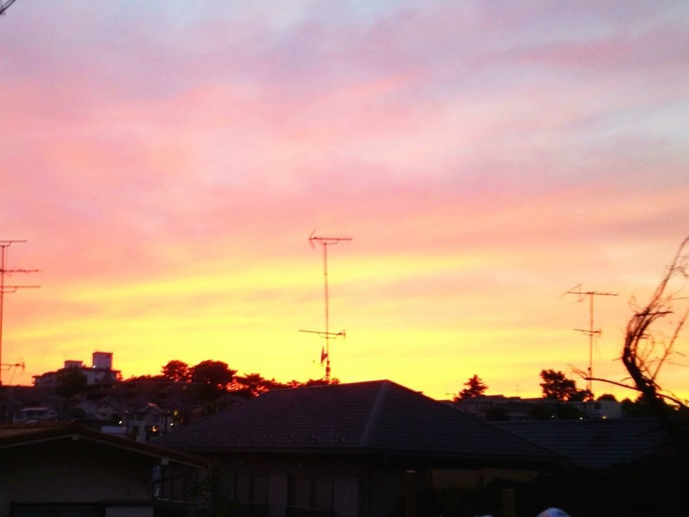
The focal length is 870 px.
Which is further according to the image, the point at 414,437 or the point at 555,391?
the point at 555,391

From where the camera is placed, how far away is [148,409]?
65914 millimetres

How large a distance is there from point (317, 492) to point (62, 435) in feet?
34.5

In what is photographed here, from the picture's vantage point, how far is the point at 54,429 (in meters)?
14.5

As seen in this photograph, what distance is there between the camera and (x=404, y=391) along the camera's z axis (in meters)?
26.4

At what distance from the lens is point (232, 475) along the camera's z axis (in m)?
27.9

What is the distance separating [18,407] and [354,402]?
49541 mm

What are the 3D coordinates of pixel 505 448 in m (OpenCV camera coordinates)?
(4.61, 5.47, 25.02)

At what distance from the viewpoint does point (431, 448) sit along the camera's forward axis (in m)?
23.3

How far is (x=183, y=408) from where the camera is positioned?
236ft

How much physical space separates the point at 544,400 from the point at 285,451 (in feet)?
175

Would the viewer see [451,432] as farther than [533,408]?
No

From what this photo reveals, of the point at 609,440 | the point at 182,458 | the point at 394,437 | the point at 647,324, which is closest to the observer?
the point at 647,324

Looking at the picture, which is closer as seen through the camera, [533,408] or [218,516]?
[218,516]

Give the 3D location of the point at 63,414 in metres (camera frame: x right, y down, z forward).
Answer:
(-16.24, 9.01, 50.09)

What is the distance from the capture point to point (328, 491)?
23293mm

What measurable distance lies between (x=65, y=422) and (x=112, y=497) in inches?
65.2

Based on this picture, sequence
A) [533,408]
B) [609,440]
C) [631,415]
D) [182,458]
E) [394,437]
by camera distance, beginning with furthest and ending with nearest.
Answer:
[533,408] → [631,415] → [609,440] → [394,437] → [182,458]

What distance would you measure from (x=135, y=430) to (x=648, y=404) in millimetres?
50274

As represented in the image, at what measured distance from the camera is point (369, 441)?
72.5 feet

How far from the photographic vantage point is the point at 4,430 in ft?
55.5

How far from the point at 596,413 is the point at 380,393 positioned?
2774 cm

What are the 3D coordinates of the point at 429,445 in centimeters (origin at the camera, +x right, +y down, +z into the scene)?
(228, 503, 2346)
